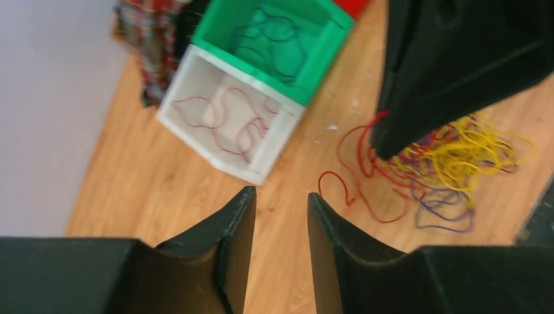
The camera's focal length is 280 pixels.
Is the green plastic bin at x=277, y=38 offset to the left relative to the end effector? Return a boolean. Answer: True
Determine whether a 50 cm forward translation of the gripper leaves the fingertips short of the point level with the white plastic bin at x=233, y=119. Return a boolean. Answer: False
In the camera image, is the green plastic bin at x=277, y=38 up or down from the white plastic bin at x=233, y=119? Answer: Up
Does the white plastic bin at x=233, y=119 sit left of your fingertips? Return a boolean. Answer: True
